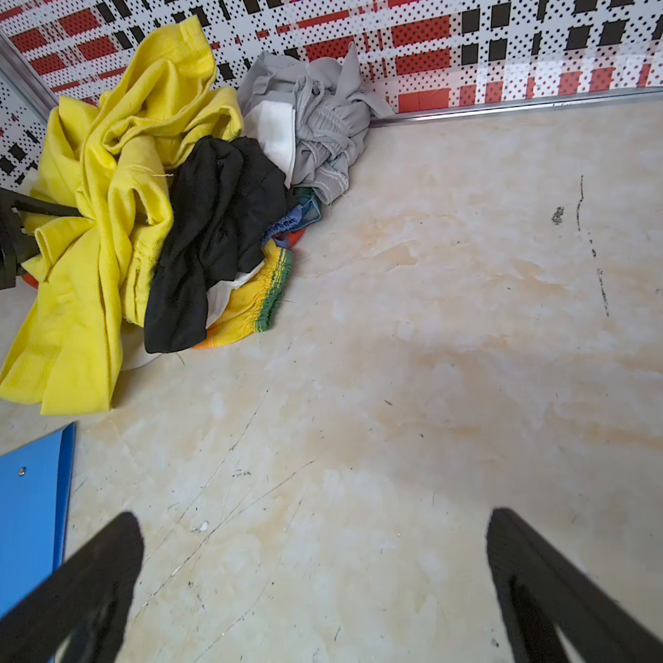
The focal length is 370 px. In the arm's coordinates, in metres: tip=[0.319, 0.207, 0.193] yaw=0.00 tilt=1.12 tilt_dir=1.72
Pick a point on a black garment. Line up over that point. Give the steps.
Black garment: pixel (206, 241)
Where the gripper would land: (396, 580)
Offset right in the image ≈ -0.135 m
Offset up in the image ≈ 0.248 m
Image right, in the arm's axes = (cos(yaw), sin(yaw)) = (cos(0.00), sin(0.00)) = (1.000, 0.000)
Image up, in the arm's axes = (-sin(yaw), cos(yaw)) = (0.000, 1.000)
Move = offset right · image right + offset up · image up = -0.135 · (1.000, 0.000) + 0.248 · (0.000, 1.000) = (-0.135, 0.248) m
Target = tip + move = (0.319, 0.207) + (-0.135, 0.248) = (0.184, 0.455) m
Length of the move = √((-0.135)² + 0.248²) = 0.282 m
Already lined up (within 0.02 m)? 0.282 ≥ 0.02, so no
